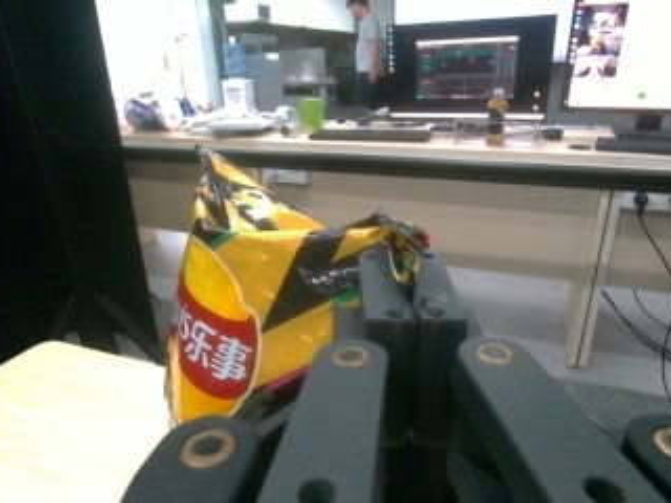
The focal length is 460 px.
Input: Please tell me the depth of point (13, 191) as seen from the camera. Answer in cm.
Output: 135.5
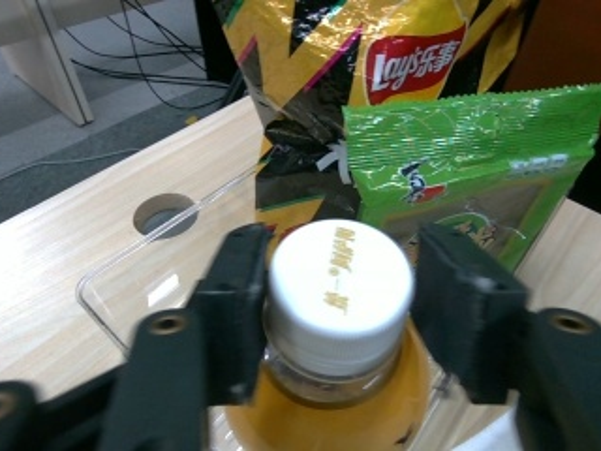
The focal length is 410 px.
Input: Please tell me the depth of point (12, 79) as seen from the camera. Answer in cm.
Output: 171.1
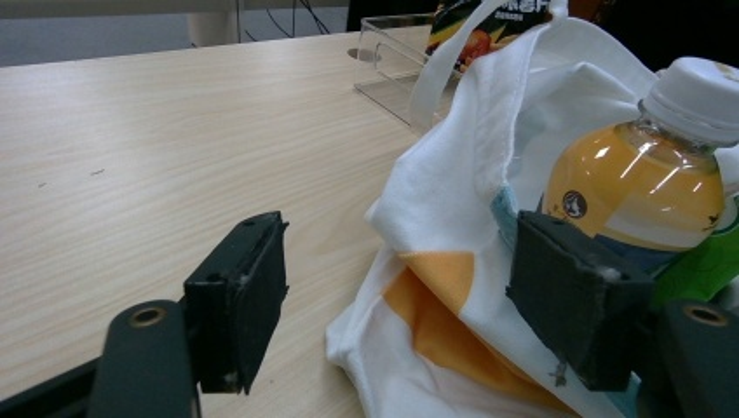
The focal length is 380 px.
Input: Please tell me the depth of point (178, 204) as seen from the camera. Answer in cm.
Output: 26.8
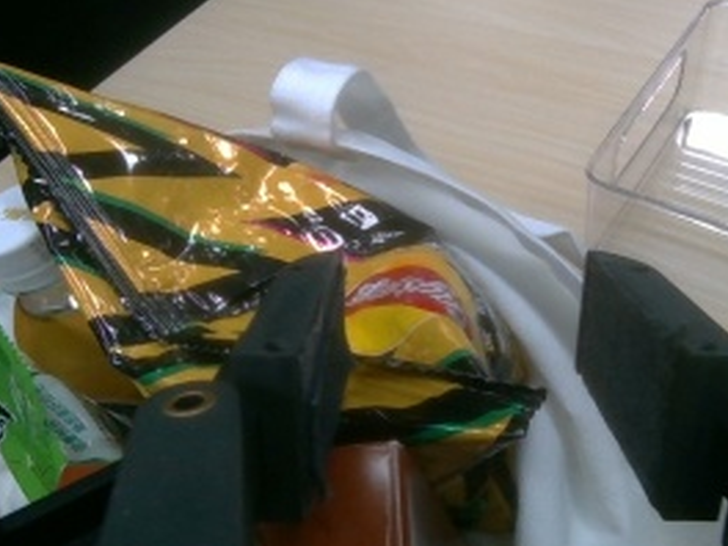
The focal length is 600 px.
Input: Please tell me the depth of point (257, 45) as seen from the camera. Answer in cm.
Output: 53.1
